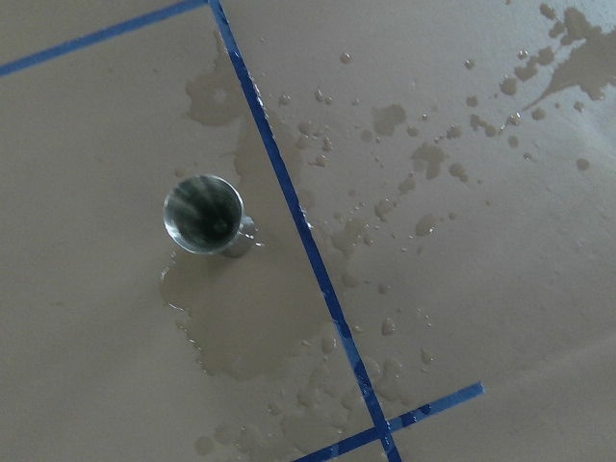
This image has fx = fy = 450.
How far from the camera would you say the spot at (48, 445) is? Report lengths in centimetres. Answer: I'd estimate 36 cm.
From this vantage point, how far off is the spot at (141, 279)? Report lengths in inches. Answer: Estimated at 15 in.
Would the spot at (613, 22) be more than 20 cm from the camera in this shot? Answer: Yes
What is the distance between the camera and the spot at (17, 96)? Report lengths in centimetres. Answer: 39 cm.
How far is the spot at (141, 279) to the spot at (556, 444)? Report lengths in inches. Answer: About 15 in apart.
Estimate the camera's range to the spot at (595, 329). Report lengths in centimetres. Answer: The camera is 39 cm from the spot at (595, 329).
